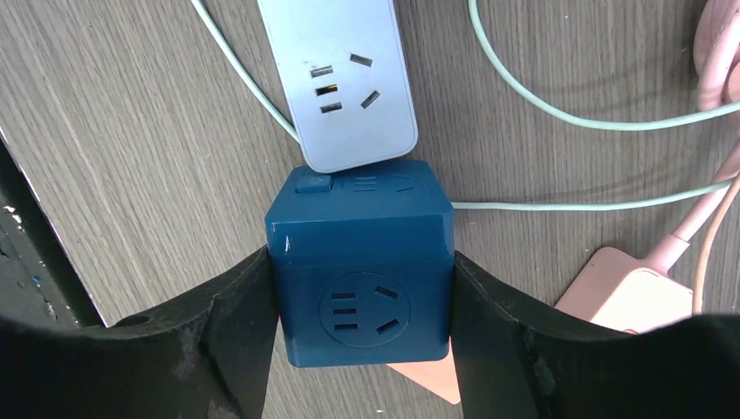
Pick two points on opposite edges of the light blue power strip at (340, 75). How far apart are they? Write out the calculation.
Physical size ≈ 4.3 cm
Edge pixels: (284, 88), (404, 62)
Size in the image = √((404 − 284)² + (88 − 62)²) = 123 px
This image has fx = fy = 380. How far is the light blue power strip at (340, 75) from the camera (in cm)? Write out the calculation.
Distance from the camera = focal length × physical size ÷ size in the image = 380 × 4.3 ÷ 123 = 13.3 cm
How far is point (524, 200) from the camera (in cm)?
18.0
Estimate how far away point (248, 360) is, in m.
0.104
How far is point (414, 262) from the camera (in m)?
0.117
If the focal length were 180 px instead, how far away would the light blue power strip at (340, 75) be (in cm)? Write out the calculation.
Distance from the camera = focal length × physical size ÷ size in the image = 180 × 4.3 ÷ 123 = 6.3 cm
